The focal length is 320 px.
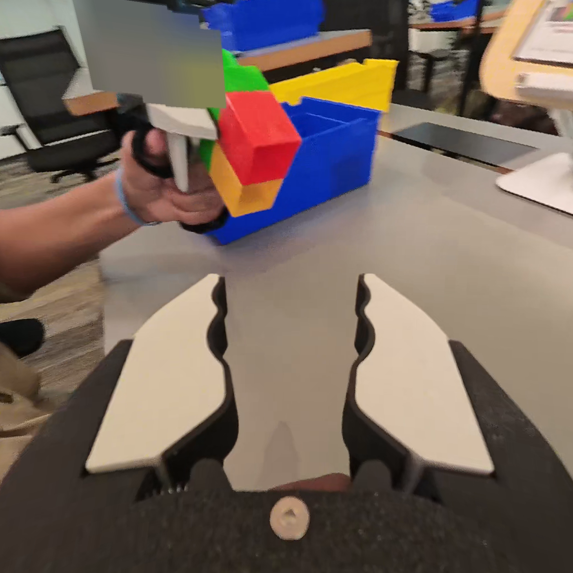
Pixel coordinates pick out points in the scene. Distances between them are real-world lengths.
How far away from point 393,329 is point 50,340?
5.923 ft

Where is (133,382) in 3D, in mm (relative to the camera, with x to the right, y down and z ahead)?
(-37, 24, 77)

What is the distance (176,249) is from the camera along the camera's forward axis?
1.494 feet

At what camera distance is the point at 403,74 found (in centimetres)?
170.7

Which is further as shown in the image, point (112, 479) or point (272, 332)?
point (272, 332)

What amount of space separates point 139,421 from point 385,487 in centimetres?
5.1

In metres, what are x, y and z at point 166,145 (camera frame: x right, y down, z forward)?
(-0.085, -0.099, 0.232)

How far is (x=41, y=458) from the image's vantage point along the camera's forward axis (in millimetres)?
60

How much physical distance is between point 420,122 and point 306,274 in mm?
557

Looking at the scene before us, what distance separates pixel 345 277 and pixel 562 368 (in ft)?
0.657

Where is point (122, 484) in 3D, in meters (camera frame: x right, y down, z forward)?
(-0.030, 0.036, 0.056)

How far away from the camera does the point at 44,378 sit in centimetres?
130.9

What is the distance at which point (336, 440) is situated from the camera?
0.718ft

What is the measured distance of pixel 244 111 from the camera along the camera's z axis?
175 mm

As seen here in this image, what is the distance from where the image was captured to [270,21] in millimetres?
898

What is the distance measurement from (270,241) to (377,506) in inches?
15.67

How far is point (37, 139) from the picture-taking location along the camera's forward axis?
214.8 cm

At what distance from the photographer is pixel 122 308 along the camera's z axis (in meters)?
0.372

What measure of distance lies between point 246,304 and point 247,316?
0.062ft
